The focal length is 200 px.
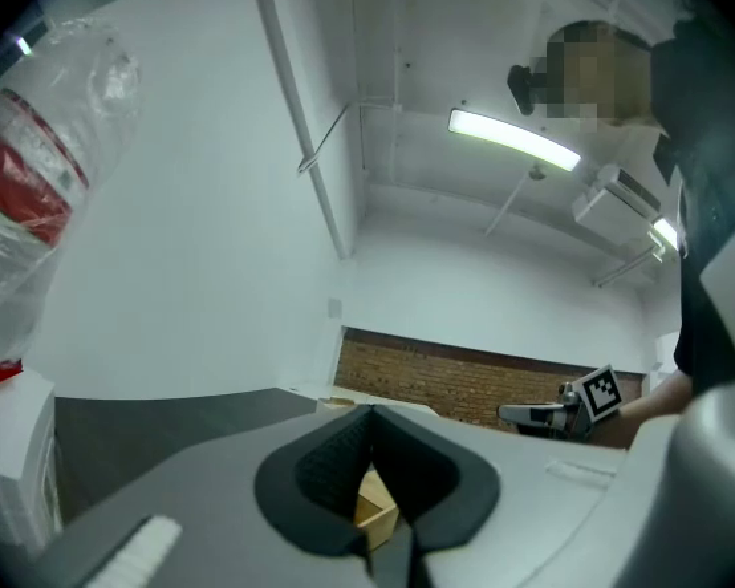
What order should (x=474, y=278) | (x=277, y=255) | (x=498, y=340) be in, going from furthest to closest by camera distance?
(x=474, y=278) > (x=498, y=340) > (x=277, y=255)

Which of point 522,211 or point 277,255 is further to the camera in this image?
point 522,211

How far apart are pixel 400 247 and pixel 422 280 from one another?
0.506 metres

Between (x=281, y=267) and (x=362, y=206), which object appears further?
(x=362, y=206)

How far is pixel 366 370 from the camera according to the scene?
81.06 inches

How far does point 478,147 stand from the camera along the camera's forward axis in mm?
1688

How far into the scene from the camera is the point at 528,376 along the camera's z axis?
189.4 cm

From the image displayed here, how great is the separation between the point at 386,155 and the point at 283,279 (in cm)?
183.5

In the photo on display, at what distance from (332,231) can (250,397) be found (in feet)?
4.698

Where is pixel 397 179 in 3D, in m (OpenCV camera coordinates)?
(0.364, -1.420, 2.327)

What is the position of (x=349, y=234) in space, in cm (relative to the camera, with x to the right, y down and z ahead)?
(-19.3, -64.9, 214.2)

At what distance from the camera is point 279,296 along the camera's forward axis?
1.119 metres

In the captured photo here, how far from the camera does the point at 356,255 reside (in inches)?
94.66

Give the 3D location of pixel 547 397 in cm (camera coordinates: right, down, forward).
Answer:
(222.4, 122.5, 177.7)

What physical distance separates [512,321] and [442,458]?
8.519ft

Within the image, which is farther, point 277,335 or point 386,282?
point 386,282

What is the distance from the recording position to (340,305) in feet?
6.637

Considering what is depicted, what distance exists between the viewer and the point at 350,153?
1669 millimetres

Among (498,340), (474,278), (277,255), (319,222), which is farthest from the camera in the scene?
(474,278)

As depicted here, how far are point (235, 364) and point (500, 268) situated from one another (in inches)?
110.44

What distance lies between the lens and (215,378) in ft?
2.188

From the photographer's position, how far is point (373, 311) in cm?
215.3

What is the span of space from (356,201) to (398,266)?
2.883 feet
